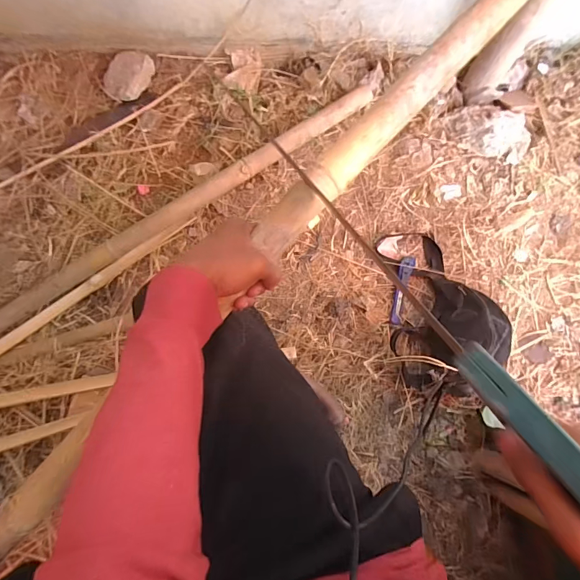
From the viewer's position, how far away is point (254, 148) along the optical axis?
2.525ft

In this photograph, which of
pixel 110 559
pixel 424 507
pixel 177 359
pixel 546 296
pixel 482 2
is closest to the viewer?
pixel 110 559

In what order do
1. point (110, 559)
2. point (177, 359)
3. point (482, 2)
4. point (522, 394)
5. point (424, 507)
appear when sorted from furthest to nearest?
1. point (424, 507)
2. point (482, 2)
3. point (177, 359)
4. point (522, 394)
5. point (110, 559)

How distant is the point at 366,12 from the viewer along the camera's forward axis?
0.736 meters

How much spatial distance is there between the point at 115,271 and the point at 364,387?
54.3 centimetres

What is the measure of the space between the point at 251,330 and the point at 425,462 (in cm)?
50.9

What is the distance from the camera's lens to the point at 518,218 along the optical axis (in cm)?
77.9

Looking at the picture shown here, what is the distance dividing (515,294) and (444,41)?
561 mm

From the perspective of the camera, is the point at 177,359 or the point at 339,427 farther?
the point at 339,427

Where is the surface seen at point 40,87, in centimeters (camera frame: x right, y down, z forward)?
(-54.4, -44.3, 81.5)

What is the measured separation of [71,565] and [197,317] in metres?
0.164

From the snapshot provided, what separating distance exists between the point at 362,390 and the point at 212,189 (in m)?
0.494

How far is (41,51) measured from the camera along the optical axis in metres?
0.817

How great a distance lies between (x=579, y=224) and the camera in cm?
77.5

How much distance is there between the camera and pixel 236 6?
0.716 meters

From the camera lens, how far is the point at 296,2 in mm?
716

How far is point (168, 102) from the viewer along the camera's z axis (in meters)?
0.815

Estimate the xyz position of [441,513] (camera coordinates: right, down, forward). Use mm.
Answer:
(276, 407, 680)

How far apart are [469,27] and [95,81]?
777 mm

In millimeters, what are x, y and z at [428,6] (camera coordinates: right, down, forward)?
(267, -548, 722)

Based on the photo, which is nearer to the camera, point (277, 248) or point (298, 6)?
point (277, 248)

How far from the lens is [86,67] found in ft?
2.718

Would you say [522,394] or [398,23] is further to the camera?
[398,23]
